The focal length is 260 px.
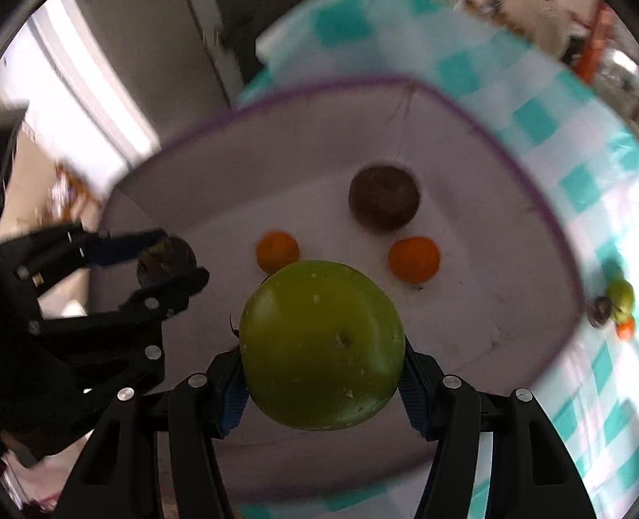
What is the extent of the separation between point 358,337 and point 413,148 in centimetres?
24.6

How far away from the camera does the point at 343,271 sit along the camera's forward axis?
3.39 inches

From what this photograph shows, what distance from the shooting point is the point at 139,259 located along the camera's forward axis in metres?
0.126

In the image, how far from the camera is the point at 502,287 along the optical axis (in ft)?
0.621

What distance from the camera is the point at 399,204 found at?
200 mm

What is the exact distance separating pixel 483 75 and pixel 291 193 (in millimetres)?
278

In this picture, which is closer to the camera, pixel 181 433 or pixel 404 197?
pixel 181 433

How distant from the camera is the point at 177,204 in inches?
9.13

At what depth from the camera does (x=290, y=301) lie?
7.5 centimetres

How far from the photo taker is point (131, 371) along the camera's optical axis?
0.218 ft

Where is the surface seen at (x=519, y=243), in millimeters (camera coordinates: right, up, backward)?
(158, 14, -159)

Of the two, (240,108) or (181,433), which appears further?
(240,108)

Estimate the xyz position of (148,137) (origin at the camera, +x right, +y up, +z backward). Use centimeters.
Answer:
(-71.1, 50.9, -80.8)

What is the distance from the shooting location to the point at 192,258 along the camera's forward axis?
0.458ft

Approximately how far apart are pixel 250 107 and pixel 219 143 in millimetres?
42

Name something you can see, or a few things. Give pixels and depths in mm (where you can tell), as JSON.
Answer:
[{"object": "small green fruit", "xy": [621, 297]}, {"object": "dark brown round fruit", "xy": [384, 197], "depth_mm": 202}, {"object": "tablecloth", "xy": [595, 191]}, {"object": "small dark fruit", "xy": [601, 310]}, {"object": "small orange fruit", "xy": [625, 327]}, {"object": "large green apple", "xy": [322, 345], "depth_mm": 70}]

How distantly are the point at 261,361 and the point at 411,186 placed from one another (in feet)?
0.611

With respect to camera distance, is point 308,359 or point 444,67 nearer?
point 308,359
